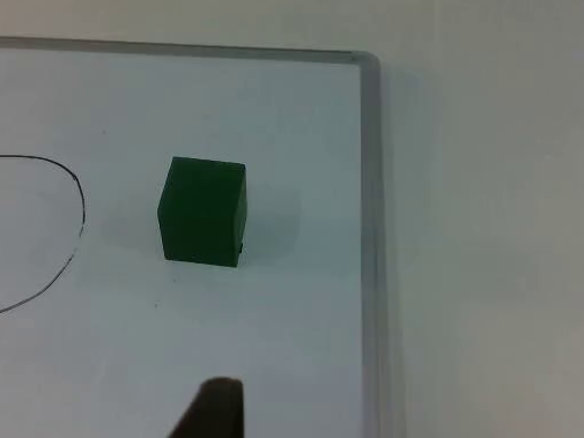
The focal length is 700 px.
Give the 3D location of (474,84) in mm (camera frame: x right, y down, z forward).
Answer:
(153, -112, 602)

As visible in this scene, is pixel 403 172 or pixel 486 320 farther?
pixel 403 172

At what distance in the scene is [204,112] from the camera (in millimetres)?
573

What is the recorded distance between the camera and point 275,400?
405 mm

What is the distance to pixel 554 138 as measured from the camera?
559 millimetres

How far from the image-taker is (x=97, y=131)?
0.558 m

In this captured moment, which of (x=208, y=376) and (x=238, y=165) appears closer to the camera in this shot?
(x=208, y=376)

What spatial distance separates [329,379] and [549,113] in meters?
0.305

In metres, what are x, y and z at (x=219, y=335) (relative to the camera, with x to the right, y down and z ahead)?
(-0.045, 0.073, 0.434)

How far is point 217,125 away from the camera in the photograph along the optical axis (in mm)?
563

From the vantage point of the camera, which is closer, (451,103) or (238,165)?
(238,165)

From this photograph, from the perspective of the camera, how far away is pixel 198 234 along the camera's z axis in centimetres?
44.5

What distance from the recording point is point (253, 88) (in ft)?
1.945

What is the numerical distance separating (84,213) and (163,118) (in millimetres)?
111

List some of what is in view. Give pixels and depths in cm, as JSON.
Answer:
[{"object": "green cube", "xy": [202, 212], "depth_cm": 43.4}]

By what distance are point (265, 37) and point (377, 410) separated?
376 millimetres

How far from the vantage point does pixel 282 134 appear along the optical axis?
1.823 ft

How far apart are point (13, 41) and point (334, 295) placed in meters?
0.394
